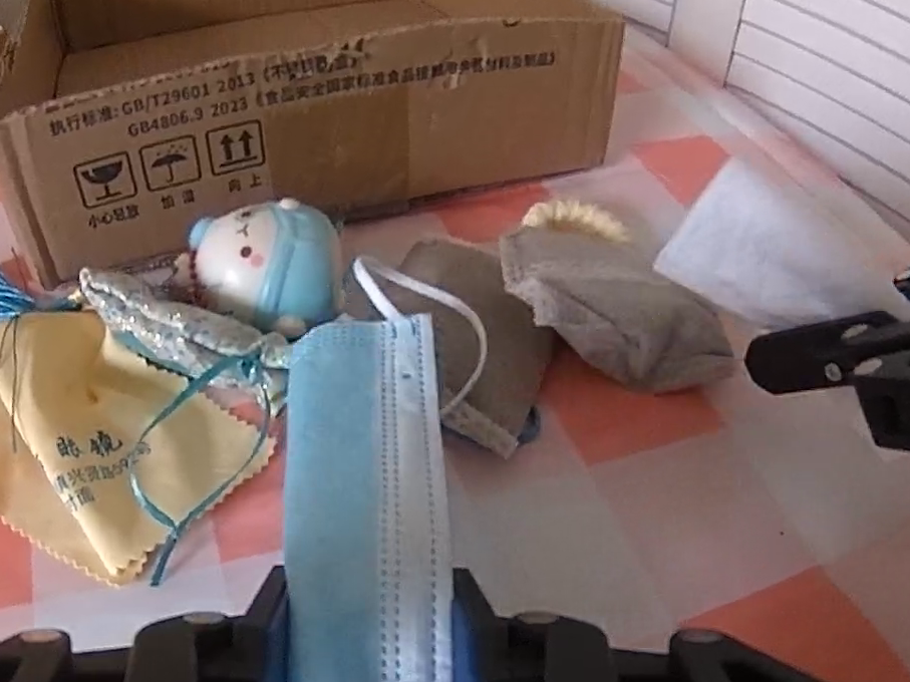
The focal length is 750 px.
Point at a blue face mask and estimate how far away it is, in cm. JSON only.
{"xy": [367, 486], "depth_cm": 15.7}
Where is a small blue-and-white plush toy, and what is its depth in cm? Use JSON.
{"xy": [267, 265], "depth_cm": 22.5}
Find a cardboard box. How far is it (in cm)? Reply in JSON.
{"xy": [350, 70], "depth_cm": 24.9}
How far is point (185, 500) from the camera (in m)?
0.21
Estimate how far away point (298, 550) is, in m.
0.15
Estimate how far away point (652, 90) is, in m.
0.39
